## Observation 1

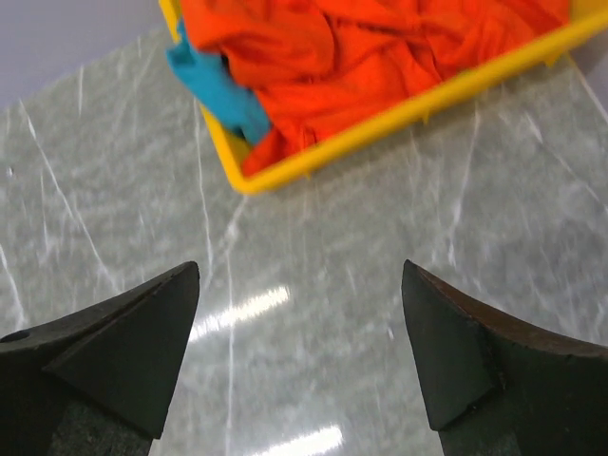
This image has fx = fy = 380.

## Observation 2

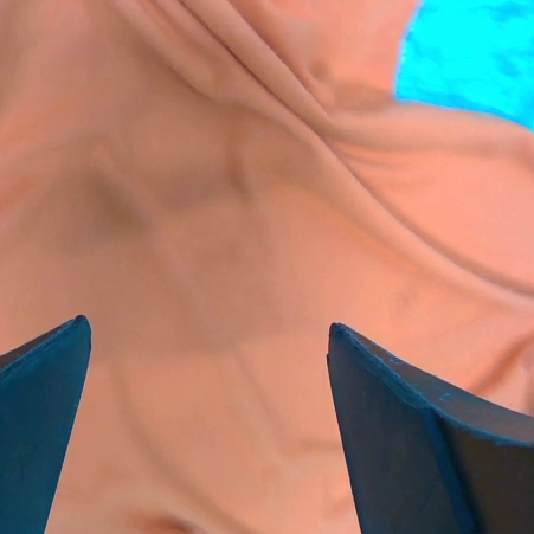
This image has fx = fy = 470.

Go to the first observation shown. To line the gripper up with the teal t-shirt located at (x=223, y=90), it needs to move 7.5 centimeters to the left.
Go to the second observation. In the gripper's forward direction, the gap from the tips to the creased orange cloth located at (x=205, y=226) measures 9.0 centimeters.
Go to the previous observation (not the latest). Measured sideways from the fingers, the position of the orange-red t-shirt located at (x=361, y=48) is 5.0 centimeters to the right.
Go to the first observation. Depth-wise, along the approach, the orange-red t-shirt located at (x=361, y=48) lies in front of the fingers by 27.0 centimeters.
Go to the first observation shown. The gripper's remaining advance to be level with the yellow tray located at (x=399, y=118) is 18.9 centimeters.
